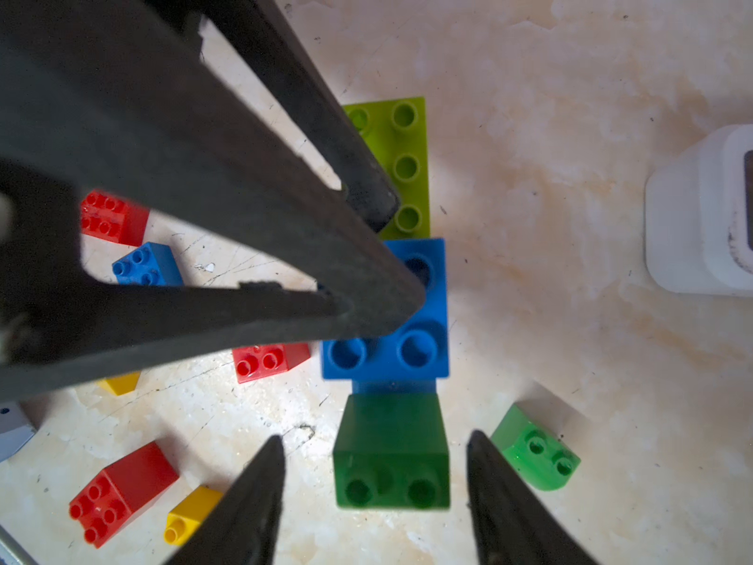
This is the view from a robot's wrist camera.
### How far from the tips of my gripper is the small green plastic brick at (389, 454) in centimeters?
1.6 centimetres

